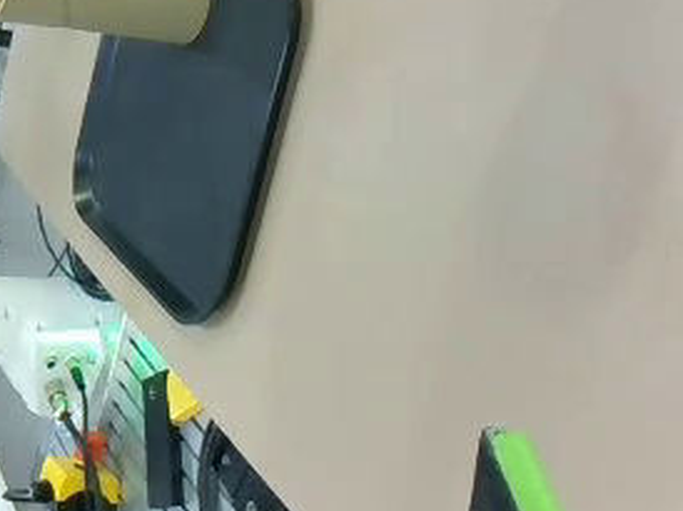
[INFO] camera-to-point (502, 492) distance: 4.9 inches.
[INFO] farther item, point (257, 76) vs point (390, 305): Point (257, 76).
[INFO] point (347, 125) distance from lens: 20.1 inches.
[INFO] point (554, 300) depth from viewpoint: 14.9 inches.
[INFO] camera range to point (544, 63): 15.4 inches.
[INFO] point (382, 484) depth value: 17.9 inches.
